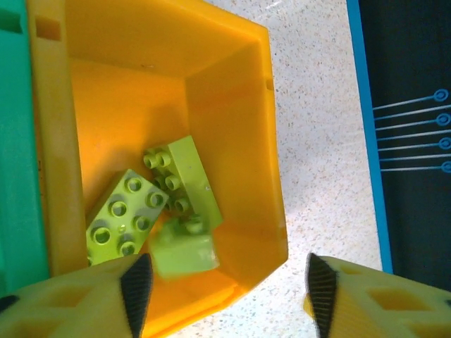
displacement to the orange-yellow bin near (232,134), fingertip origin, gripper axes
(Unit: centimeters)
Right 0.2 centimeters, then up 0.9 centimeters, then forward 10.8 centimeters.
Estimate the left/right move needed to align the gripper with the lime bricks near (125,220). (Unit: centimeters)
Left 5.8 centimeters.
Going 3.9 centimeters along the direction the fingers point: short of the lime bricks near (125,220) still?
Yes.
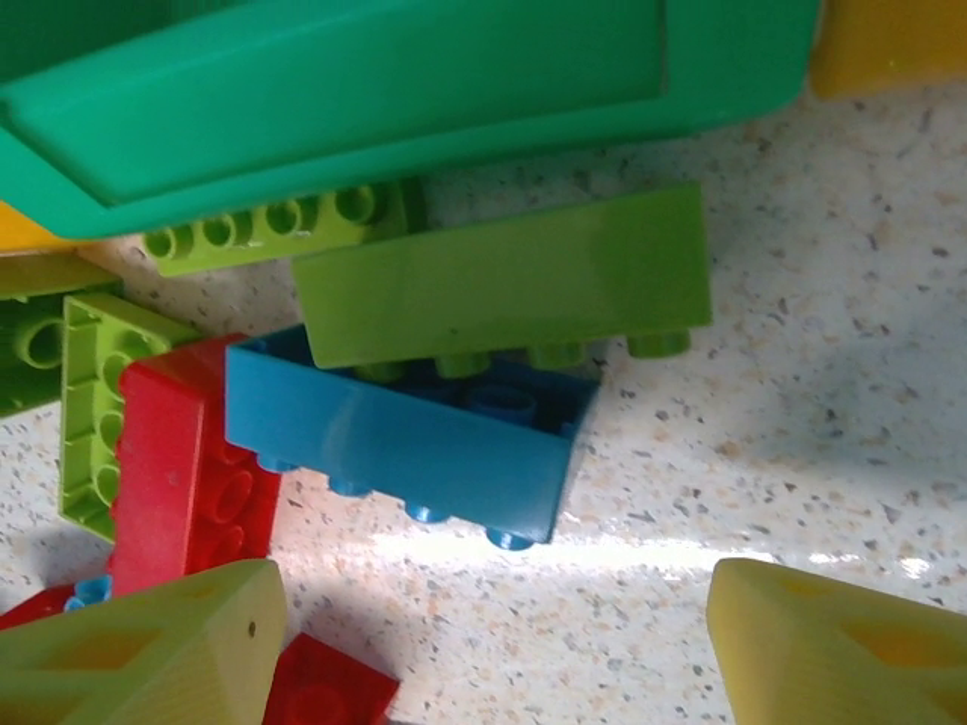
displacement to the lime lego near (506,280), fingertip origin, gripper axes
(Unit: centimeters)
Right 0.2 centimeters, then up 4.6 centimeters, then forward 1.5 centimeters.
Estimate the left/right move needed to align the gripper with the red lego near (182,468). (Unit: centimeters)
Left 6.1 centimeters.
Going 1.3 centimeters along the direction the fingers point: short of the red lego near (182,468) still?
Yes.
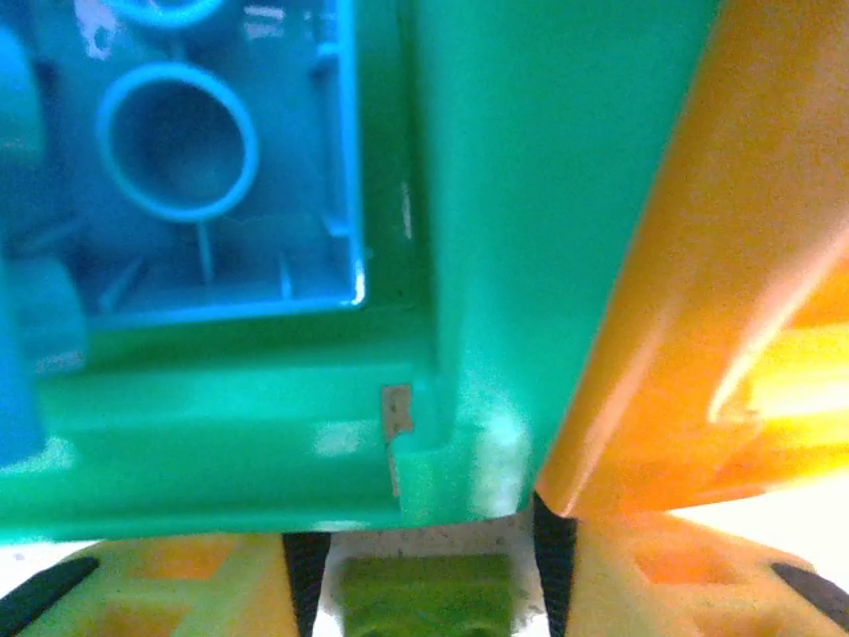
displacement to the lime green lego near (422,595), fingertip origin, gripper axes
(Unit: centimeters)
Left 0.1 centimeters, then down 1.2 centimeters, then back 0.9 centimeters.
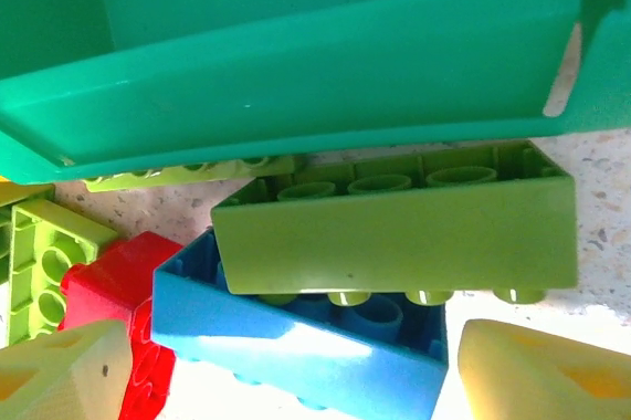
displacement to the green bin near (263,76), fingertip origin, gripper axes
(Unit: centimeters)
Left 0.5 centimeters, then up 5.8 centimeters, then back 0.4 centimeters.
